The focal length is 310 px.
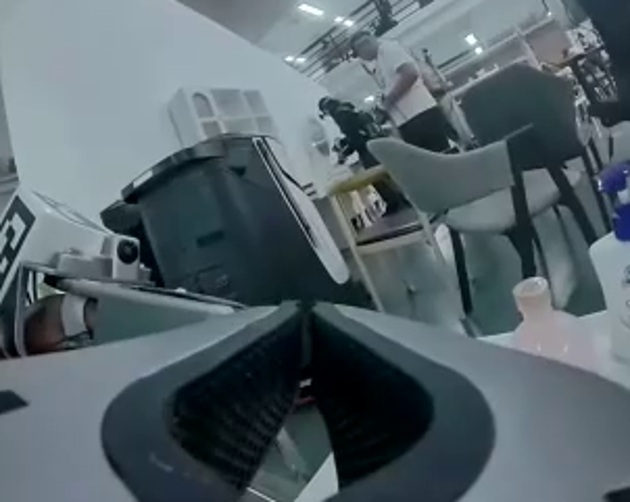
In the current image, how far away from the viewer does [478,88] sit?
101.9cm

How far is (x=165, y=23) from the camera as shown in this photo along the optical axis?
94.13 inches

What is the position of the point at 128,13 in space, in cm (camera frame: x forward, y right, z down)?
(205.1, -176.6, -207.3)

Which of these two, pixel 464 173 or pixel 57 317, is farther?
pixel 464 173

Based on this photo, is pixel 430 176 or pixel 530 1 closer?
pixel 430 176

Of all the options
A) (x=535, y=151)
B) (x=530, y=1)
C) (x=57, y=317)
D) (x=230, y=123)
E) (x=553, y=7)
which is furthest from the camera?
(x=530, y=1)

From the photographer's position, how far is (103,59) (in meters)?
1.855

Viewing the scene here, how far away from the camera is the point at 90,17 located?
1.743 metres

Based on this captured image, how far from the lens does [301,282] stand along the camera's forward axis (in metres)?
1.268

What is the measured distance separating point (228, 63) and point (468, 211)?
3159mm

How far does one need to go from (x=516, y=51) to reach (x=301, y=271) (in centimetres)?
590.2

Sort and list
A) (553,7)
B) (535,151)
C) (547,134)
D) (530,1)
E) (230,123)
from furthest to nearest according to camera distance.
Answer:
(530,1) → (230,123) → (553,7) → (547,134) → (535,151)

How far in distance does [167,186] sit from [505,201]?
1150 mm

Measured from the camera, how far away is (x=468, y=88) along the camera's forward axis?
1053mm

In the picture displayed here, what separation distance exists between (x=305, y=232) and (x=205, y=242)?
1.427ft

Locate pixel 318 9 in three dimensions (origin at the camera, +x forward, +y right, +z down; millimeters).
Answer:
(5362, 112, -5081)

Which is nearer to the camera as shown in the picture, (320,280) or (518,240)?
(518,240)

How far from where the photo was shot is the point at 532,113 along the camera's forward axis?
37.18 inches

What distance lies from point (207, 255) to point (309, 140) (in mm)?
2990

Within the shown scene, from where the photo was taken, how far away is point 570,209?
0.746 m

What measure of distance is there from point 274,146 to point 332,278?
25.47 inches

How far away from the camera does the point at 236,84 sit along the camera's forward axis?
9.922ft

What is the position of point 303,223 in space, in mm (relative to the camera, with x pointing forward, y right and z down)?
(1371, -49, -114)
